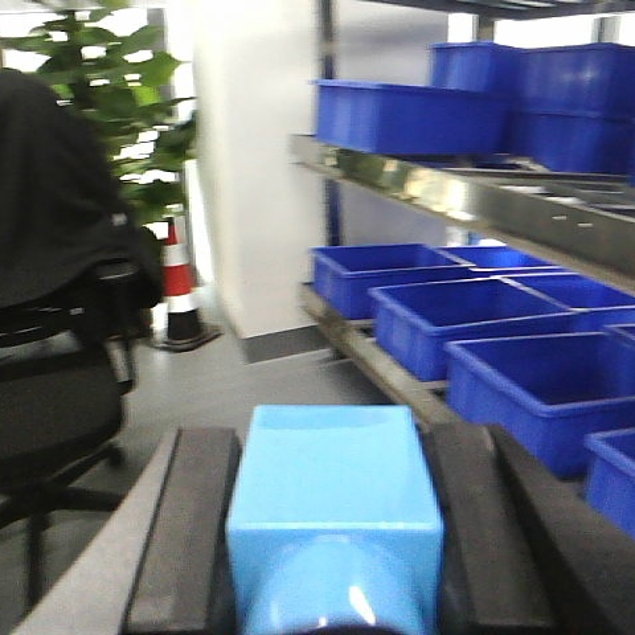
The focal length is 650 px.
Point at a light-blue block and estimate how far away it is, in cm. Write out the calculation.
Position in the image: (332, 508)
Endpoints: (228, 519), (443, 519)
Span in the image = 443 - 228 = 215 px
Real span ≈ 2.8 cm
Distance from the camera = focal length × real span / span in the image = 650 × 2.8 / 215 = 8.5 cm
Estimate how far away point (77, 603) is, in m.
0.072
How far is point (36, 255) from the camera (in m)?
1.620
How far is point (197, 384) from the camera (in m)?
2.362
